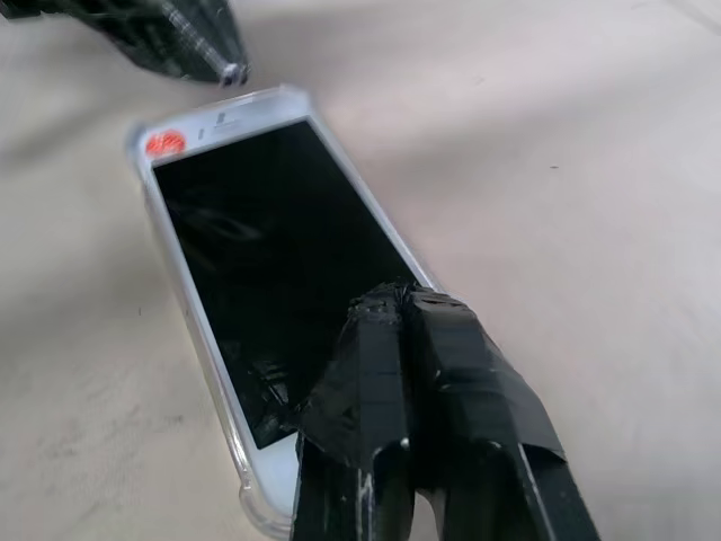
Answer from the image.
How far does the spot at (690, 330) sit from the spot at (489, 85)? (Unit: cm)
Answer: 11.6 centimetres
The spot at (110, 354) or the spot at (126, 209), farther from camera?
Answer: The spot at (126, 209)
How far is the spot at (126, 209) from the spot at (555, 313)? (Unit: cm)
Answer: 14.1 centimetres
